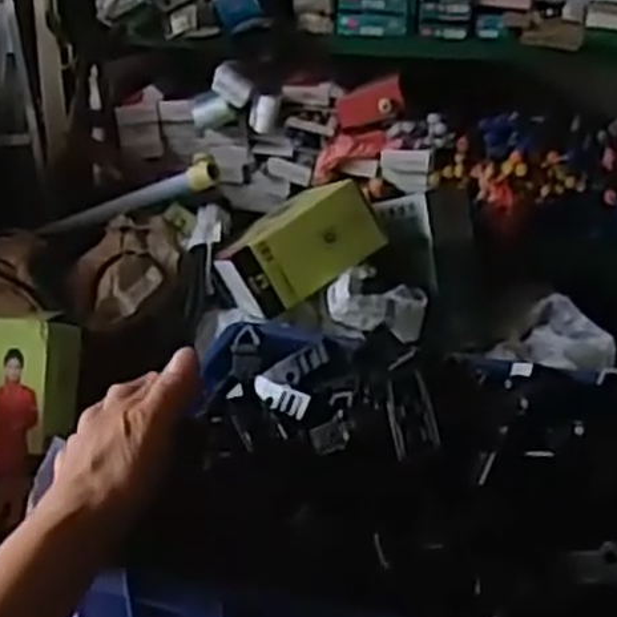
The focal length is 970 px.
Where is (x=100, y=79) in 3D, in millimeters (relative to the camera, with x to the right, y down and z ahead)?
(-411, -453, 1894)

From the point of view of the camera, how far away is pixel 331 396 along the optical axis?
1.783ft

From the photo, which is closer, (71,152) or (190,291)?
(190,291)

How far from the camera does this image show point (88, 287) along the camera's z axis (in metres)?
1.587

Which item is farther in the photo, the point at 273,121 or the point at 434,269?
the point at 273,121

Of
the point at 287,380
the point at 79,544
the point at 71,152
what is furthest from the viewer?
the point at 71,152

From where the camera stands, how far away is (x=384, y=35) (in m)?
1.750

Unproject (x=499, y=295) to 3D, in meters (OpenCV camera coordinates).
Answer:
(0.342, -0.022, 1.798)

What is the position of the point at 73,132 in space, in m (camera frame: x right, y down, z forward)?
(-0.468, -0.352, 1.907)

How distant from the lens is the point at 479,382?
20.26 inches

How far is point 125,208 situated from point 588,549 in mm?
1377

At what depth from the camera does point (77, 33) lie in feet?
6.060

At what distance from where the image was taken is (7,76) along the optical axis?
2.001 m

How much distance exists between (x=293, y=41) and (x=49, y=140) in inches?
21.59

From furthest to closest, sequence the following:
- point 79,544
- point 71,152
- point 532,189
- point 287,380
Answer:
1. point 71,152
2. point 532,189
3. point 287,380
4. point 79,544

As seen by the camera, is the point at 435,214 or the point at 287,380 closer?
the point at 287,380

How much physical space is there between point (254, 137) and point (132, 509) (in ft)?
4.897

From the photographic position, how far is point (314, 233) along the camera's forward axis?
1.525 m

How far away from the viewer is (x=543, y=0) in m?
1.657

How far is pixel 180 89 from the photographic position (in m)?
1.952

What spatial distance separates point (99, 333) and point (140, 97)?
1.939 feet

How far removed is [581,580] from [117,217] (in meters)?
1.350

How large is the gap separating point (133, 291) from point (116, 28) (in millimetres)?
563
